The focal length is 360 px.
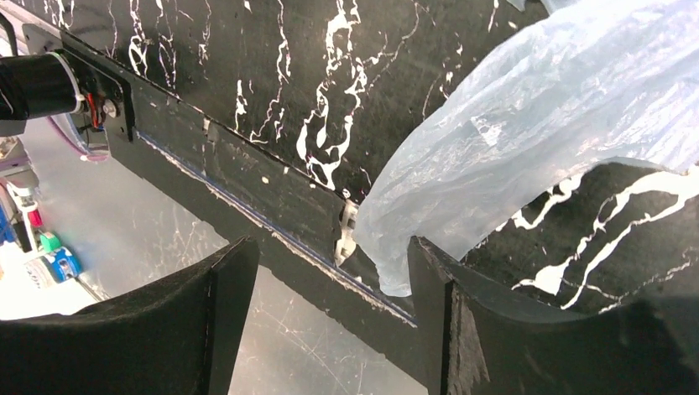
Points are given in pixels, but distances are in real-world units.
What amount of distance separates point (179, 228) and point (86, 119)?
17.7 cm

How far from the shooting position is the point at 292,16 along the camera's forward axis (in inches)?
8.89

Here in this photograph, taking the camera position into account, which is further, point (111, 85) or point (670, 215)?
point (111, 85)

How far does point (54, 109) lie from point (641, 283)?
0.522 metres

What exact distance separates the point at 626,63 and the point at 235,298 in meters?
0.170

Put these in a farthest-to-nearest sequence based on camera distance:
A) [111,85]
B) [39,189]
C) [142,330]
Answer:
[39,189] → [111,85] → [142,330]

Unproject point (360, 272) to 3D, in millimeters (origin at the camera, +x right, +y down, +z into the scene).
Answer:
(9, 59, 283)

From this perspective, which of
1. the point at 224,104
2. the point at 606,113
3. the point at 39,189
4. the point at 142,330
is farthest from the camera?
the point at 39,189

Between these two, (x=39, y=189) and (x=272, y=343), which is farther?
(x=39, y=189)

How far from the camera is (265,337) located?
0.409m

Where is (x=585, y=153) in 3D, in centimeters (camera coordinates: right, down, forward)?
(10.4, -2.0, 15.9)

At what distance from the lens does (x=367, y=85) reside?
0.216m

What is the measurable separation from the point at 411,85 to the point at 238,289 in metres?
0.140

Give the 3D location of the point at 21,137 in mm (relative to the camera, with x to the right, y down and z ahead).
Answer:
(-558, -103, 613)

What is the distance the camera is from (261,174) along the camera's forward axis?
0.303 meters

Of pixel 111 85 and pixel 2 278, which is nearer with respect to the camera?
pixel 111 85

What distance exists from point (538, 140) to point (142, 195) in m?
0.440

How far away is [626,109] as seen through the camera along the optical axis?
146 millimetres

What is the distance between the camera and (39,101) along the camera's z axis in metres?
0.369

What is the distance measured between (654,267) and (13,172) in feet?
2.947

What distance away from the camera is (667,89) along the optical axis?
0.139m

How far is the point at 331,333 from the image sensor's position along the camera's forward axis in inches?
13.14

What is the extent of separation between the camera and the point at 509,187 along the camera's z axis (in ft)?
0.575
